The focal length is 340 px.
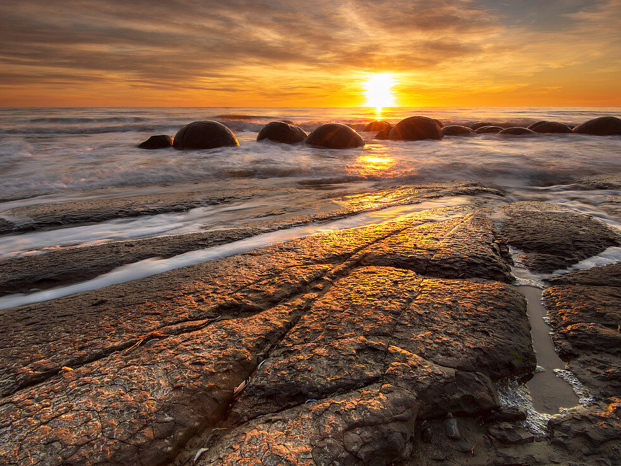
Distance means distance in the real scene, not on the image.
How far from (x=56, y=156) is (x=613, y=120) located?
20211 millimetres

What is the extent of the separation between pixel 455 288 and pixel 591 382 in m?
0.70

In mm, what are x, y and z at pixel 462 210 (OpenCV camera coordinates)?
(1652, -247, 3799)

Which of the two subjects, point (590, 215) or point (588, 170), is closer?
point (590, 215)

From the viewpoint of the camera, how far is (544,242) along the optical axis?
2806mm

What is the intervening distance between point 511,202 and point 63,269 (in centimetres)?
484

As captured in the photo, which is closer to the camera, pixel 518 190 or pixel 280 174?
pixel 518 190

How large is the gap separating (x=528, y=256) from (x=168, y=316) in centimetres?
256

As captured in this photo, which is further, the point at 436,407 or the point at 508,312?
the point at 508,312

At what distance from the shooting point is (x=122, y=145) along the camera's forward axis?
11.9 metres

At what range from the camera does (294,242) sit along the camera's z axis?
8.93 ft

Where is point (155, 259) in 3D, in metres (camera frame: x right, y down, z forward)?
(-1.18, 0.20, 2.58)

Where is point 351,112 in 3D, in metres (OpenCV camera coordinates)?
(6.15, -18.14, 52.25)

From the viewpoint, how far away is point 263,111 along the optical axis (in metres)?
48.0

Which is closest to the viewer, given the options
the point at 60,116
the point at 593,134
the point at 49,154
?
the point at 49,154

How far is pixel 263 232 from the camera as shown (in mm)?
3157

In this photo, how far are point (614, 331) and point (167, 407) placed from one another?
2.03 meters

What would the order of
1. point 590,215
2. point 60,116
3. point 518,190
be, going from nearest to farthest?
point 590,215
point 518,190
point 60,116

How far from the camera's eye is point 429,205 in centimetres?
413

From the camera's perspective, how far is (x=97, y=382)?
1253 mm

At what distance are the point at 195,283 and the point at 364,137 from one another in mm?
15156

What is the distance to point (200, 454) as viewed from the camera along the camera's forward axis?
1.07 metres

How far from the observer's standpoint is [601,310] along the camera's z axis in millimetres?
1872
